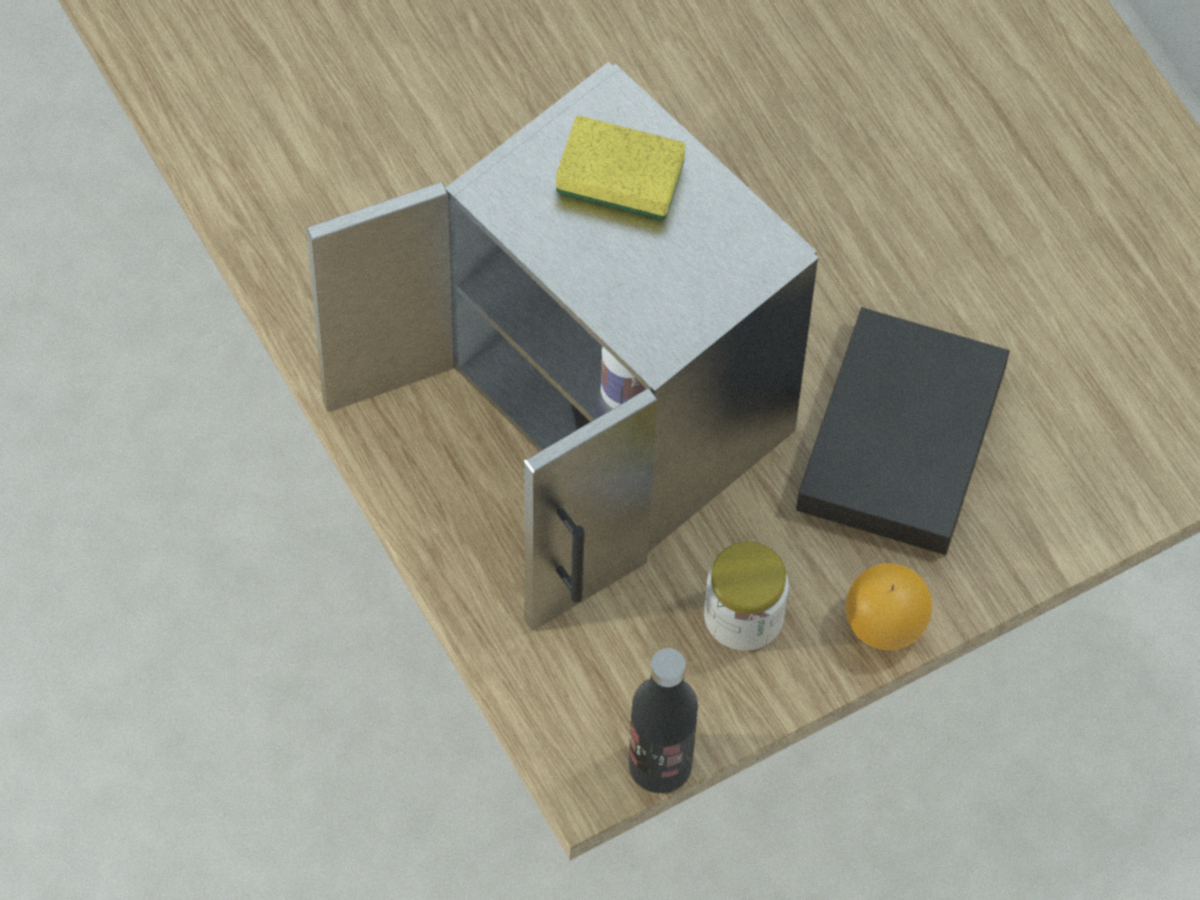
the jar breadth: 0.08 metres
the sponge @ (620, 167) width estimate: 0.07 metres
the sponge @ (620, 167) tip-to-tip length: 0.11 metres
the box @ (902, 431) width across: 0.15 metres
